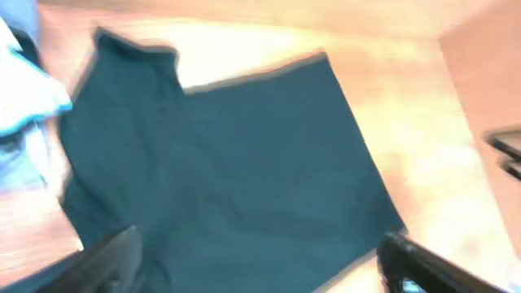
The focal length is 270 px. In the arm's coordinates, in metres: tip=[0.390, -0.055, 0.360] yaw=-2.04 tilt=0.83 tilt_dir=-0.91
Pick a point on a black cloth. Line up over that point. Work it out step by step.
Black cloth: pixel (230, 167)
Where the gripper would land: (161, 223)
Error right in the image ≈ 0.113 m
Error up in the image ≈ 0.103 m
Image right, in the arm's axes = (cos(yaw), sin(yaw)) = (cos(-2.04), sin(-2.04)) = (-0.452, -0.892)
Image up, in the arm's axes = (-sin(yaw), cos(yaw)) = (0.892, -0.452)
Move = error right · image right + error up · image up = 0.113 · (-0.452, -0.892) + 0.103 · (0.892, -0.452) = (0.041, -0.147) m
Goal = tip + move = (0.390, -0.055) + (0.041, -0.147) = (0.431, -0.202) m
Distance to move = √(0.041² + (-0.147)²) = 0.153 m
Already lined up (within 0.02 m)? 0.153 ≥ 0.02, so no
